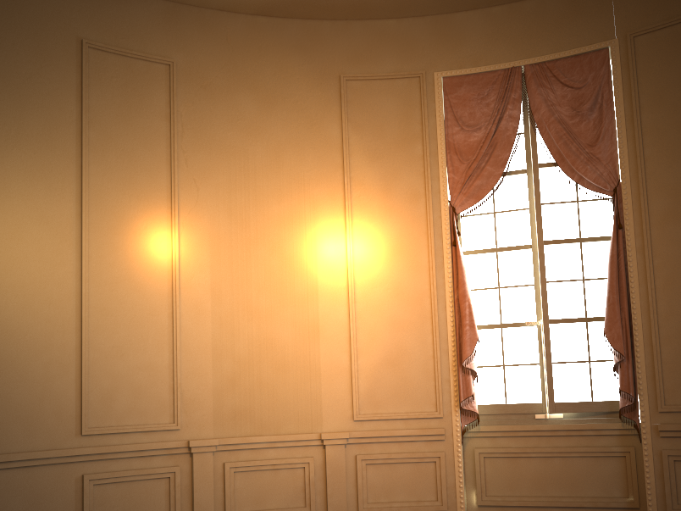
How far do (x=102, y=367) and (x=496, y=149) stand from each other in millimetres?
3413

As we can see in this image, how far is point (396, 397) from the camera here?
19.1ft

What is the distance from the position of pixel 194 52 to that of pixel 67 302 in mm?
2218

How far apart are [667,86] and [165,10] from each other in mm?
3805

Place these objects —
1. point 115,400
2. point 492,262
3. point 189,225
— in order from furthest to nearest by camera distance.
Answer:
point 492,262 → point 189,225 → point 115,400

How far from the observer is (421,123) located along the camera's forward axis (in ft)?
20.4

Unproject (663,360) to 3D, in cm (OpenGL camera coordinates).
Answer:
(229, -74, -528)

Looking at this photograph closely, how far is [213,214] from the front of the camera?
19.1ft

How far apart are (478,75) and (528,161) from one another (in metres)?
0.80

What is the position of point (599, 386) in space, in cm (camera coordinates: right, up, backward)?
(197, -99, -564)

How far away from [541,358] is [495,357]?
1.21 feet

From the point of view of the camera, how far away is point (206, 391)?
5.55m

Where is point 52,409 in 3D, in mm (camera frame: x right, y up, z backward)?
(-1910, -1024, -4940)

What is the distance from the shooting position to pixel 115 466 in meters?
5.13

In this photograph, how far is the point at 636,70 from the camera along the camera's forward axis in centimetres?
567

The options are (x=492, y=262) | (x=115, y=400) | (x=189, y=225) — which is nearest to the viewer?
(x=115, y=400)

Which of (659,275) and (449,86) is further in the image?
(449,86)

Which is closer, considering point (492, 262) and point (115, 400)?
point (115, 400)

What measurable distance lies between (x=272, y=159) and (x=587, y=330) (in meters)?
2.80

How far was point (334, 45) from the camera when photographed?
20.8ft

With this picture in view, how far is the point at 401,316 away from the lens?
234 inches

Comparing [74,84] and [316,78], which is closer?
[74,84]

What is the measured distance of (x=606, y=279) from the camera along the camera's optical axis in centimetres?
577
